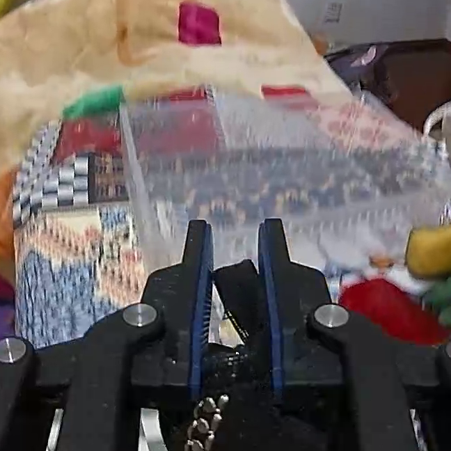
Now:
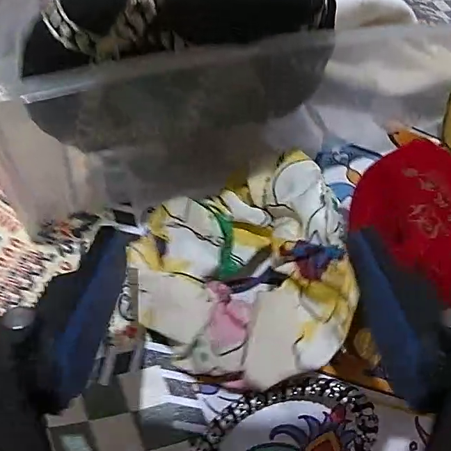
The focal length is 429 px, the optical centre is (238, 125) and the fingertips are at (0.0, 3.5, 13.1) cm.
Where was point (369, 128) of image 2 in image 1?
[356, 255]
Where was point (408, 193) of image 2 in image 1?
[371, 303]
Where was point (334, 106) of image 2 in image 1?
[335, 241]
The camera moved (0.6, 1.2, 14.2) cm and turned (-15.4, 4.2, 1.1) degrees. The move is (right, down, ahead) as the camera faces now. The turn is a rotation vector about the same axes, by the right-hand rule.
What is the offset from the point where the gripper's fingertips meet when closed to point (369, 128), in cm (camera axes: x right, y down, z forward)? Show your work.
Match in image 1: (356, 255)
Lens distortion: too large to triangulate
Estimated depth ≈ 20.6 cm
Right of the camera ≈ 6.5 cm
Down from the camera ≈ 0.2 cm
From the fingertips = (right, down, depth) − fingertips = (6.5, 0.2, 20.6) − (0.0, 3.5, 13.1) = (6.5, -3.3, 7.5) cm
Between the fingers? no
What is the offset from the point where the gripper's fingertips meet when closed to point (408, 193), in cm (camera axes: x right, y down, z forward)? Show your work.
Match in image 1: (371, 303)
Lens distortion: too large to triangulate
Estimated depth ≈ 13.6 cm
Right of the camera ≈ 5.8 cm
Down from the camera ≈ 2.3 cm
From the fingertips = (right, down, depth) − fingertips = (5.8, 2.3, 13.6) − (0.0, 3.5, 13.1) = (5.8, -1.2, 0.5) cm
Between the fingers? no
